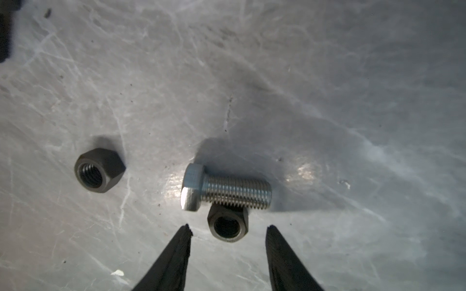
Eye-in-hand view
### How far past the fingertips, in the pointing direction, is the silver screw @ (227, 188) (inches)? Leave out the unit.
0.3

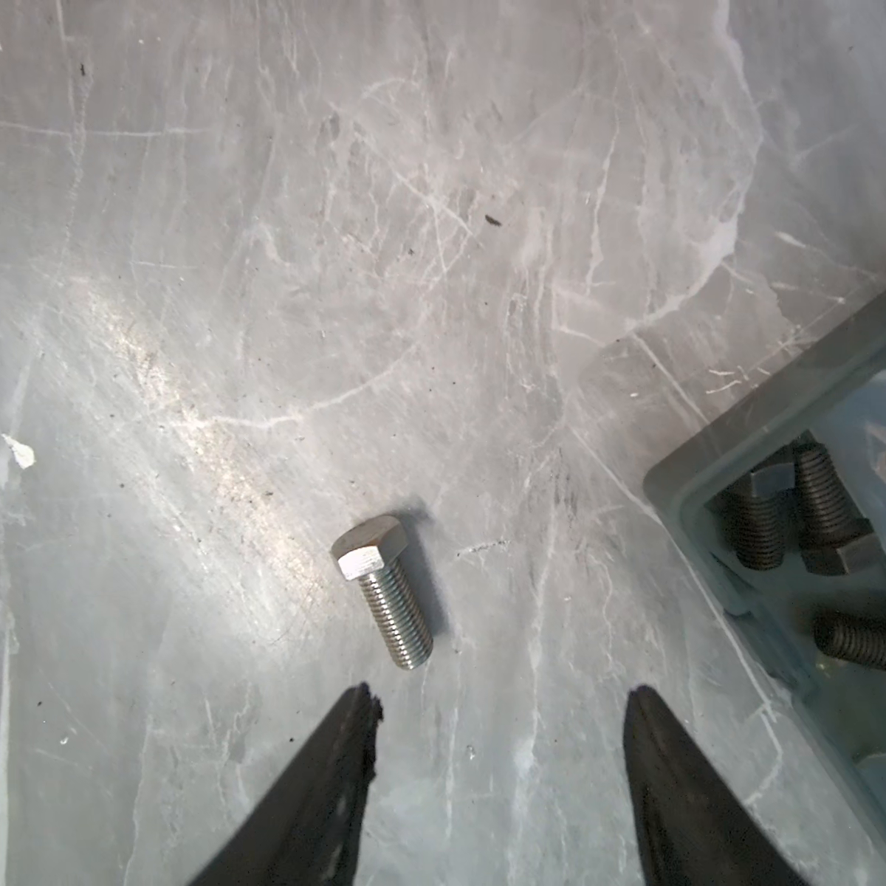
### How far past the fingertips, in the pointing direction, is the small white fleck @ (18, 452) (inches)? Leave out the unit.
3.8

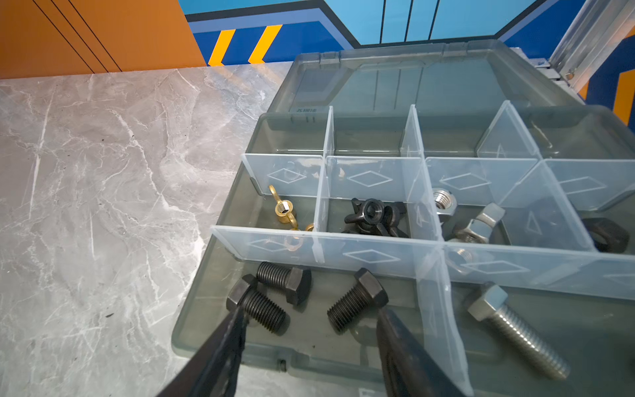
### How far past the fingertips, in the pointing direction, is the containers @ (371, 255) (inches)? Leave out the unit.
2.0

